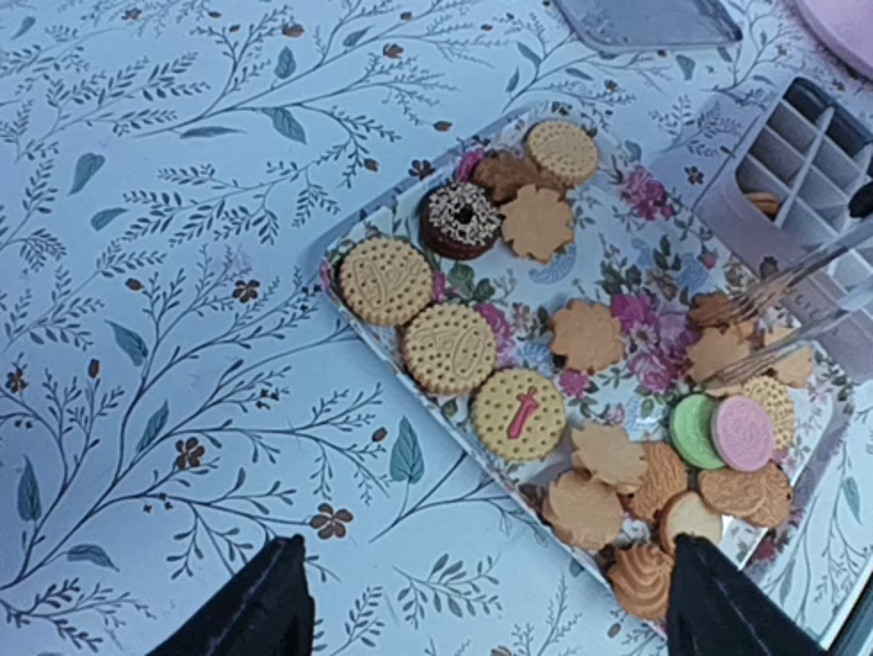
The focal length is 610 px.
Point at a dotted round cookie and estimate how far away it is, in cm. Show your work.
Pixel: (448, 343)
Edge pixels: (403, 349), (496, 349)
Size in pixels = 496 - 403 = 93 px
Actual size: about 4.7 cm
Depth = focal length * actual size / size in pixels = 610 * 4.7 / 93 = 30.8 cm
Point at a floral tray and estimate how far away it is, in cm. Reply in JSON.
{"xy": [642, 254], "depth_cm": 37.2}
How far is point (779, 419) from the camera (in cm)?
33.4
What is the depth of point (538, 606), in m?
0.26
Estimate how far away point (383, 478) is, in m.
0.28
